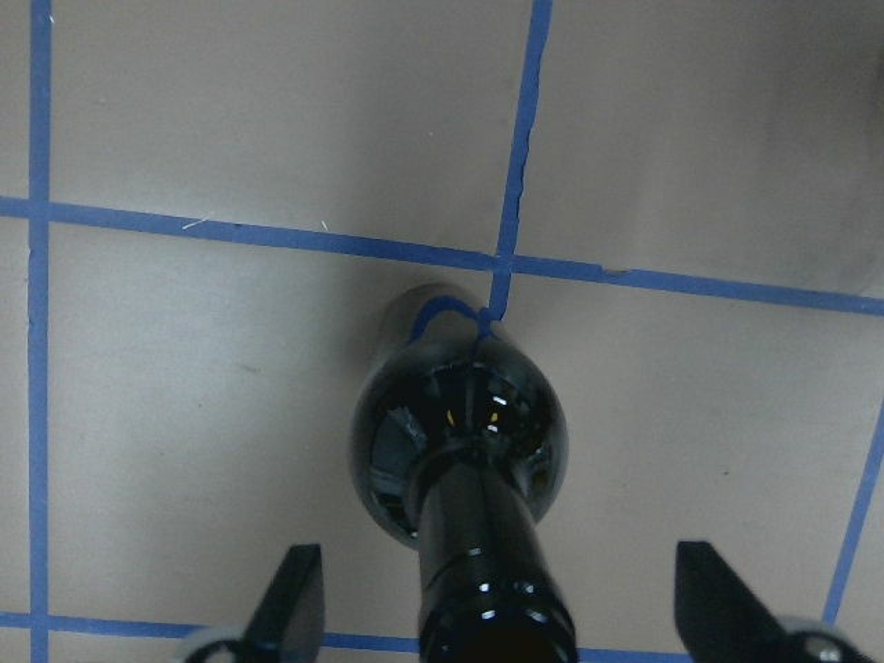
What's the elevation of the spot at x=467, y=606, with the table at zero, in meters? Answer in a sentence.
Measured up from the table, the spot at x=467, y=606 is at 0.245m.

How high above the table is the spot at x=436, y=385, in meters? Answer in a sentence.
The spot at x=436, y=385 is 0.167m above the table.

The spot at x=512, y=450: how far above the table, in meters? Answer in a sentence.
Relative to the table, the height of the spot at x=512, y=450 is 0.183m.

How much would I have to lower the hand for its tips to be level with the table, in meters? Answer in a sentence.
To bring its tips level with the table, the hand must descend 0.202m.

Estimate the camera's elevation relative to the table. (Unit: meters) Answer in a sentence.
The lens's height over the table is 0.345m.

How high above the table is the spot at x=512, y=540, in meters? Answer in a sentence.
Measured up from the table, the spot at x=512, y=540 is at 0.230m.

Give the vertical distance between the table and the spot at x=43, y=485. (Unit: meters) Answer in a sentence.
The spot at x=43, y=485 is 0.000m above the table.

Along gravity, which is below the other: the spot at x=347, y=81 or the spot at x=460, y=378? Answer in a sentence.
The one that's lower is the spot at x=347, y=81.

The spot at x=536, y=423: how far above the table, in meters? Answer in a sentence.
Relative to the table, the height of the spot at x=536, y=423 is 0.171m.

